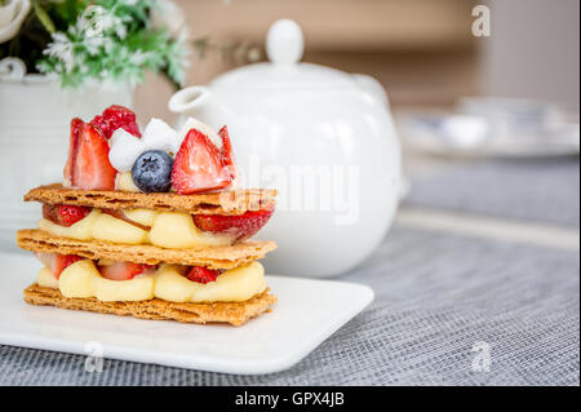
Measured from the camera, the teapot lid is 558 mm away.
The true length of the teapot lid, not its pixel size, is 70 mm.
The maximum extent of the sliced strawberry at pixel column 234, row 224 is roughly 30 mm.
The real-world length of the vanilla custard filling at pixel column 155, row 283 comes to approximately 98 mm.
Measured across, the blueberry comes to 17 mm.
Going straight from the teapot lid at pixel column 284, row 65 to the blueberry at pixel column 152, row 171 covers 128 mm.
